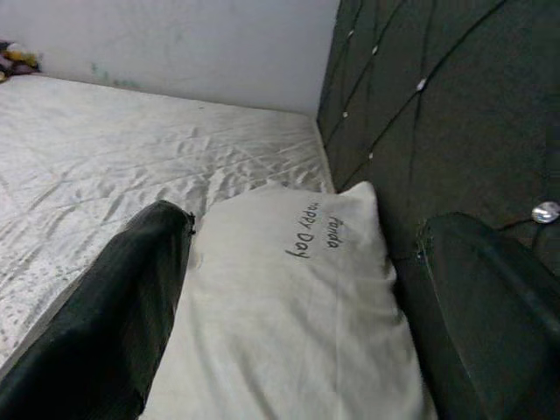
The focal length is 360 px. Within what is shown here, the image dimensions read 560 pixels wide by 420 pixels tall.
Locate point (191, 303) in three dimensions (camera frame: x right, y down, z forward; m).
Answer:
(-0.094, 0.101, 0.376)

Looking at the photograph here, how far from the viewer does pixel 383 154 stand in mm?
634

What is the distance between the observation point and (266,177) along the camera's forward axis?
93.3cm

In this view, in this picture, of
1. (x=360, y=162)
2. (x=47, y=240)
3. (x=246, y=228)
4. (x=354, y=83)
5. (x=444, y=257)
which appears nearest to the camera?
(x=444, y=257)

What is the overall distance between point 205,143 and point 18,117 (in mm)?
522

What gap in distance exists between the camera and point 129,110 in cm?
115.6

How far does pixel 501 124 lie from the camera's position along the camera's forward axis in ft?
1.138

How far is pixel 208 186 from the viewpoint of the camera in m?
0.858

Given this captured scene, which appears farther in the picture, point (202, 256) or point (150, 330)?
point (202, 256)

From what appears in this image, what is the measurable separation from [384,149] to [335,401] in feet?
1.465

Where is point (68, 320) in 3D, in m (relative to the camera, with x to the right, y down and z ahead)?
(-0.033, 0.017, 0.055)

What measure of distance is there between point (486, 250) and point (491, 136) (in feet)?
1.120

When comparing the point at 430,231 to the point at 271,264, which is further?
the point at 271,264

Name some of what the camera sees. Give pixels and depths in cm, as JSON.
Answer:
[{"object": "pillow", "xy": [311, 232], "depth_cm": 49.3}]

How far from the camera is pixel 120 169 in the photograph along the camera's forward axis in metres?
0.861

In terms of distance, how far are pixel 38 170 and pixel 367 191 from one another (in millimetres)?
728

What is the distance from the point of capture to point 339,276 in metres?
0.423

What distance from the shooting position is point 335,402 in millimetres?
301
